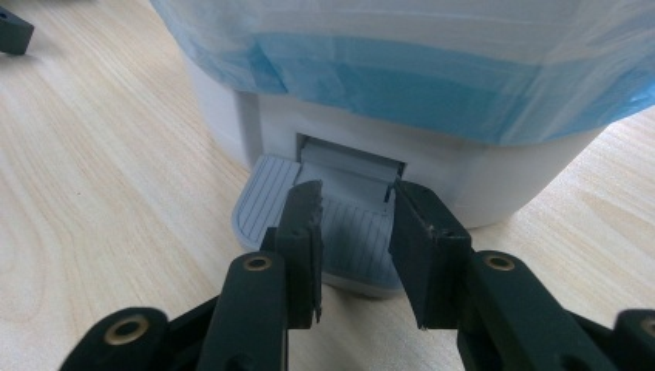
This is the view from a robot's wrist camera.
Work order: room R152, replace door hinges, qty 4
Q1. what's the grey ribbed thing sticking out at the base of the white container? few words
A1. A foot pedal

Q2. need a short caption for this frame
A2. Black gripper at a bin's foot pedal

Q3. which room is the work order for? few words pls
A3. Room R152

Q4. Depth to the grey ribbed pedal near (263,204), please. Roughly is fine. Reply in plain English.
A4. Approximately 101 mm.

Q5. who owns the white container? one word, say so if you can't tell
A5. Unknown

